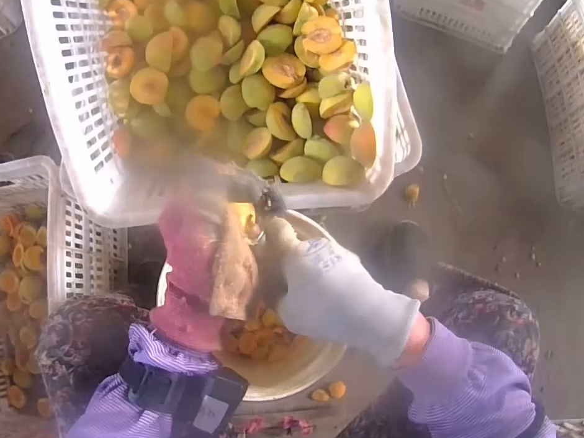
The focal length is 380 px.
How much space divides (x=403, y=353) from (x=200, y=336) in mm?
151

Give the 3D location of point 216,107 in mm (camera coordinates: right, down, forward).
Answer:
(-96, -148, 481)

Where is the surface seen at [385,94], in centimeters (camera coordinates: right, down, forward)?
(10.3, -12.9, 38.1)

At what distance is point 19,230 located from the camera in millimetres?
632

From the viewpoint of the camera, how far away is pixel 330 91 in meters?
0.431

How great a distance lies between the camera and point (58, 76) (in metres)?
0.333

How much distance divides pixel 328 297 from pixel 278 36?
330 mm

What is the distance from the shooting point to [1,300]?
2.078ft

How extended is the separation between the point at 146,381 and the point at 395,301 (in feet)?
0.642

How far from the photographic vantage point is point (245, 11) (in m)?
0.457

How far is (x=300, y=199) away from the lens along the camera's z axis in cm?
40.9

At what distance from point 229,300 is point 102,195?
0.244 metres

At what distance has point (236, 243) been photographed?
27.0cm

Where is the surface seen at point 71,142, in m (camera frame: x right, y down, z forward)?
(-0.234, -0.087, 0.356)

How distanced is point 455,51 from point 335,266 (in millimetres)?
877

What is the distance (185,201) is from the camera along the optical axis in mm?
268

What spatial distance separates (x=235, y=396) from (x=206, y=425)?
3.4cm

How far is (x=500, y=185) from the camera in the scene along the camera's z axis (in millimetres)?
811
